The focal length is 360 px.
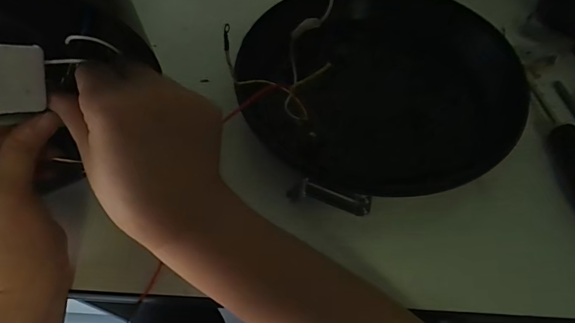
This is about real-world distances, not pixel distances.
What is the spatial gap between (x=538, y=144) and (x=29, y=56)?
15.54 inches

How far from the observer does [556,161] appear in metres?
0.315

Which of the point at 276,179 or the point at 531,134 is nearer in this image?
the point at 276,179

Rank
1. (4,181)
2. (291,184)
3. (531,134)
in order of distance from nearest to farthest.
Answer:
(4,181) → (291,184) → (531,134)

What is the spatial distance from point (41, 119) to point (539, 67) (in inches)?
17.87

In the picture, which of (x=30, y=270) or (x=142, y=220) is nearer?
(x=142, y=220)

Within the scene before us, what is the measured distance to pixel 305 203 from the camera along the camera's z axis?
0.305m

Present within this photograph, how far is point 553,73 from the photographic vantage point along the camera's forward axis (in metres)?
0.378

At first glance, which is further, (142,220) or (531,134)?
(531,134)

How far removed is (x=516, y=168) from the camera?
0.339 metres

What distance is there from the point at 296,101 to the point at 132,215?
0.565ft

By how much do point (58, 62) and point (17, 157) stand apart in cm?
6.2

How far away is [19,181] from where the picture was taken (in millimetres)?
218

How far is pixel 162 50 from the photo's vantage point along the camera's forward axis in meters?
0.402

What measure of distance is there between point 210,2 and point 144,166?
337 mm

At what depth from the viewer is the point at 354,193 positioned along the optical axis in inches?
11.82

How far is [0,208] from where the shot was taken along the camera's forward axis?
8.25 inches

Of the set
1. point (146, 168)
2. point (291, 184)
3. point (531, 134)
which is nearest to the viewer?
point (146, 168)

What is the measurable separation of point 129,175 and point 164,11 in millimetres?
337

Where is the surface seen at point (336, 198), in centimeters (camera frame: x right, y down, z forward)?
(4.0, 3.1, 30.2)

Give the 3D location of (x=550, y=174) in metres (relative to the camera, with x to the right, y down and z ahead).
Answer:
(0.232, 0.012, 0.316)

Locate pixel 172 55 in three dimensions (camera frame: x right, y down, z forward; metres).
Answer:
(-0.127, -0.117, 0.404)

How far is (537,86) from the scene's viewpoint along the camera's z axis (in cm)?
36.6
